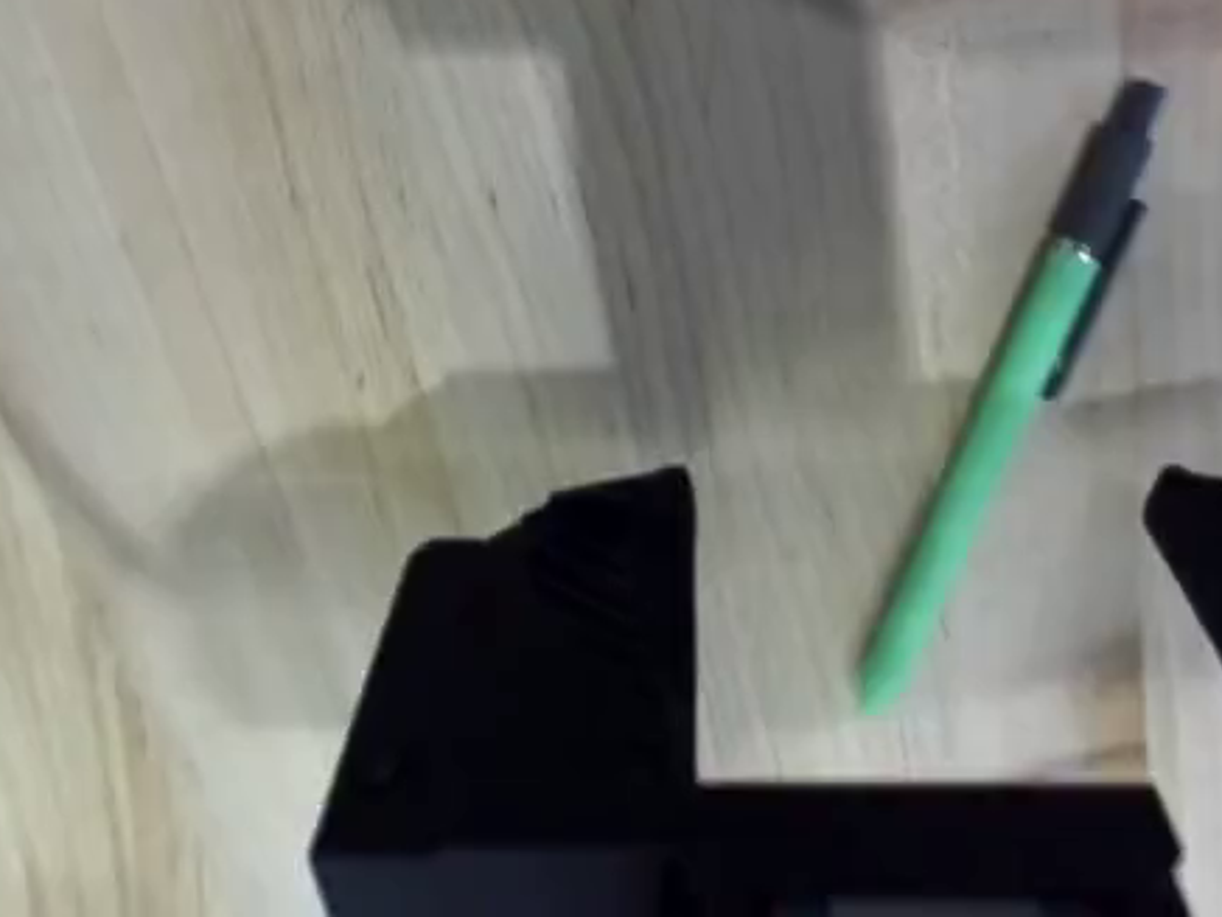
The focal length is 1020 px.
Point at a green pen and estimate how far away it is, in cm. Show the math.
Location: (1100, 214)
Edge pixels: (874, 711), (1156, 84)
Span in the image = sqrt((1156 - 874)^2 + (711 - 84)^2) = 687 px
Real span ≈ 14.6 cm
Distance = focal length * real span / span in the image = 1020 * 14.6 / 687 = 21.7 cm
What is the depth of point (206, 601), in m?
0.219
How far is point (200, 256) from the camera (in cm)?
19.4
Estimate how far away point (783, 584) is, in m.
0.231
